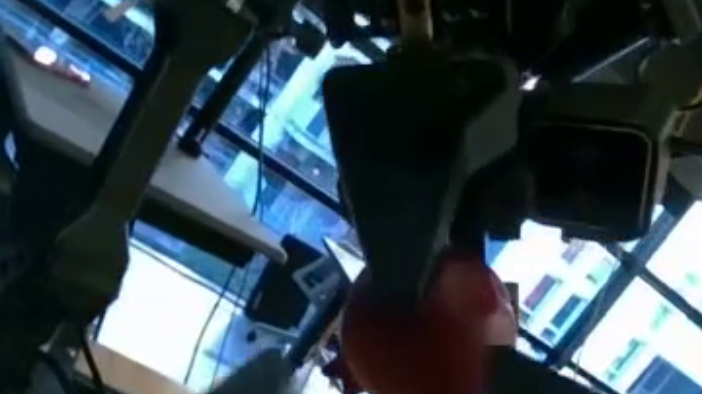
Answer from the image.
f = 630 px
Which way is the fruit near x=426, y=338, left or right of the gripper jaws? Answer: right
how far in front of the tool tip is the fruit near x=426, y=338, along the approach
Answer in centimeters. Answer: 4.6
